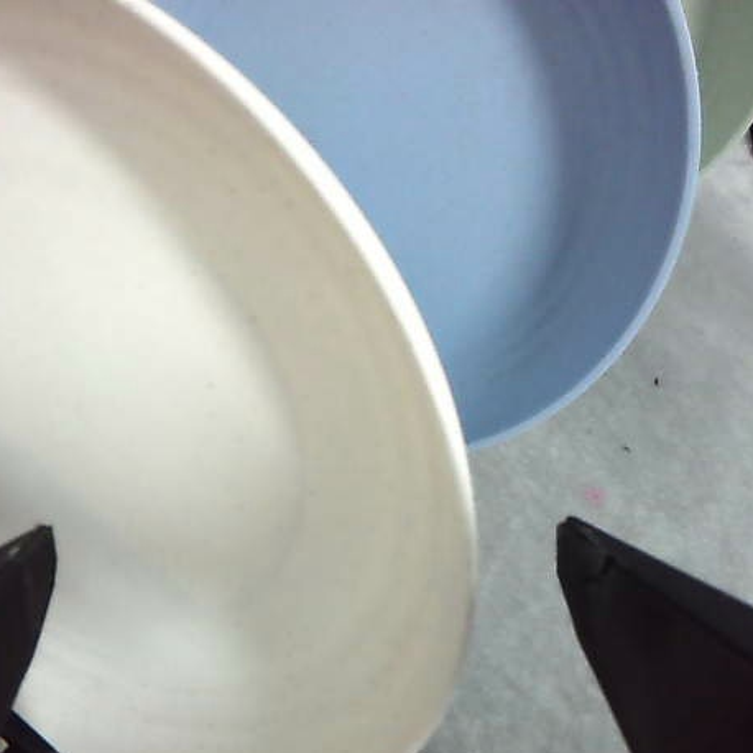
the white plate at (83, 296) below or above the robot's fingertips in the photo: Above.
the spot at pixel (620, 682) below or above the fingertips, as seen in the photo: Below.
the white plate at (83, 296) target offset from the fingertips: 5 cm to the left / 3 cm up / 5 cm forward.
